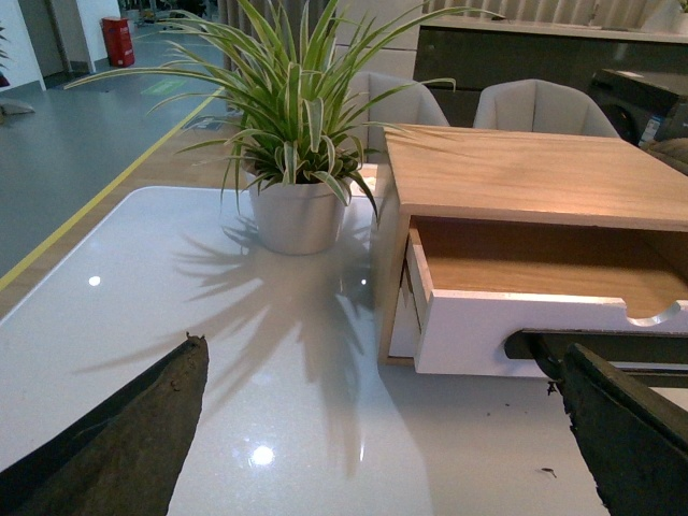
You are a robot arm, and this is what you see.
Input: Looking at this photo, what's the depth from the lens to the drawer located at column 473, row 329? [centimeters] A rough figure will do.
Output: Close to 31cm.
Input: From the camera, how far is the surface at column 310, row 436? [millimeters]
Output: Estimated at 423mm.
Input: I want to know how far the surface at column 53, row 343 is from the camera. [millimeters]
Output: It's about 518mm away.
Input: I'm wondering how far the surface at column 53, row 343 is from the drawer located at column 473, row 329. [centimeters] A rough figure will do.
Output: Close to 50cm.
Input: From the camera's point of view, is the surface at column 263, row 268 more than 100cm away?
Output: No.
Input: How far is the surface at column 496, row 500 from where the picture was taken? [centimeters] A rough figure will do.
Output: Somewhere near 38cm.
